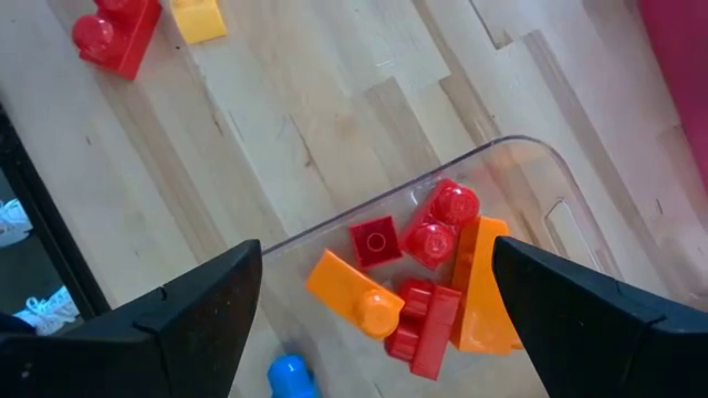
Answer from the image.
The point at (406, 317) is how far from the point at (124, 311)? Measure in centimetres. Straight line: 21.5 centimetres.
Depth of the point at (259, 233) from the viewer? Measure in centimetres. It's about 27.7 centimetres away.
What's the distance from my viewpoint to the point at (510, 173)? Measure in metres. The point at (510, 173) sits about 0.294 metres away.
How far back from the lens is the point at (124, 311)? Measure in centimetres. Somewhere near 6.4 centimetres.
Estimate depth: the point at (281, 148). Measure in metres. Around 0.281 metres.
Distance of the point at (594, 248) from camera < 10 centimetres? nope
